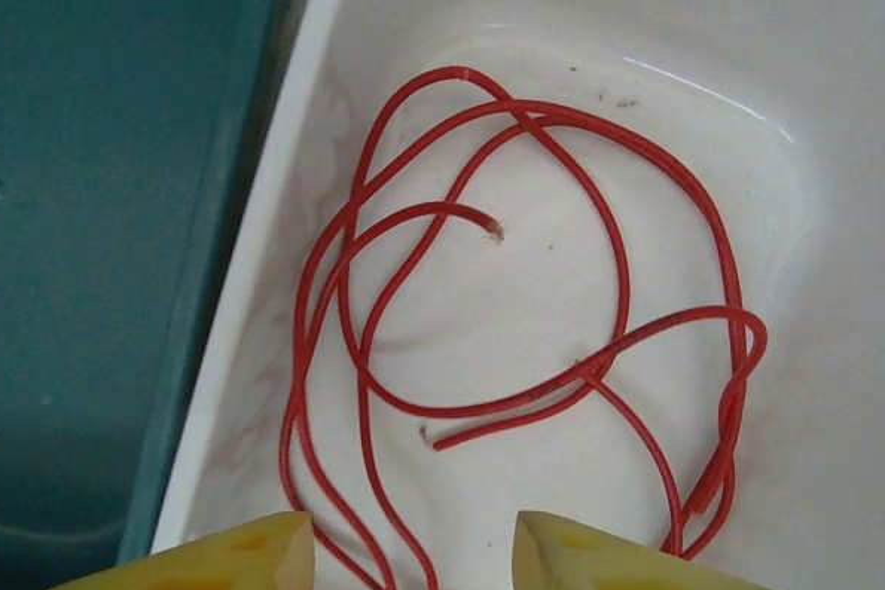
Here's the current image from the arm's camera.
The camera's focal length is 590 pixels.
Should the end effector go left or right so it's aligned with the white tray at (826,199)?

Right

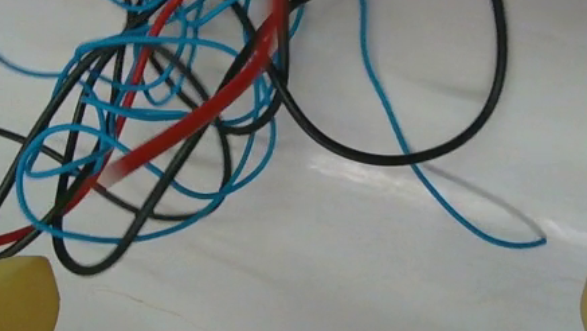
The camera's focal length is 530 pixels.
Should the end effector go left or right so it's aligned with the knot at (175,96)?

Left

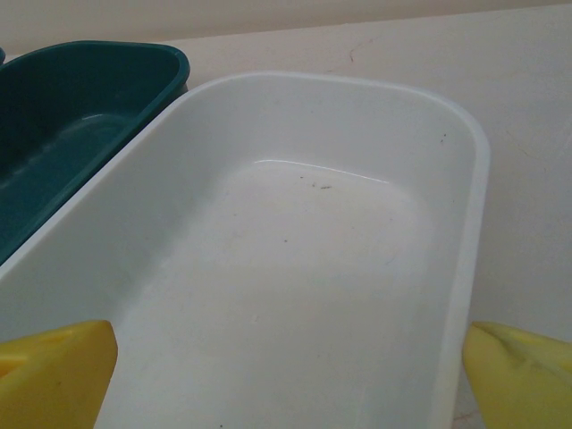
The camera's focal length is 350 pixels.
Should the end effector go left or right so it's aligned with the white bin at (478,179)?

Right

